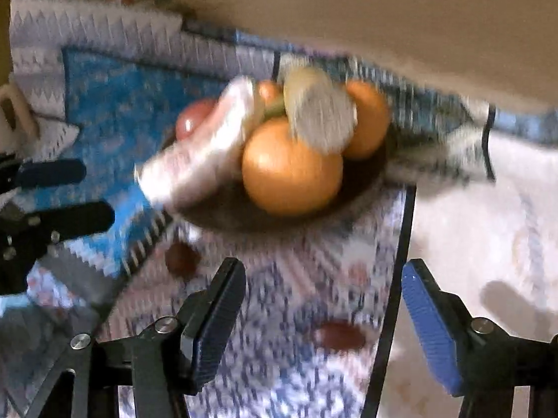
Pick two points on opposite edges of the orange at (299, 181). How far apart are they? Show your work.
Actual size ≈ 6.4 cm
Endpoints: (246, 144), (329, 201)
Apparent size = √((329 - 246)² + (201 - 144)²) = 101 px
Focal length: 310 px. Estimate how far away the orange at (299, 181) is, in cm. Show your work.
Depth = focal length × actual size / apparent size = 310 × 6.4 / 101 = 19.6 cm
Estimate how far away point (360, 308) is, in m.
0.171
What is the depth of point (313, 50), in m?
0.317
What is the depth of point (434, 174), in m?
0.249
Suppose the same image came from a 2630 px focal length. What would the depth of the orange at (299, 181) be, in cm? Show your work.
Depth = focal length × actual size / apparent size = 2630 × 6.4 / 101 = 166.7 cm
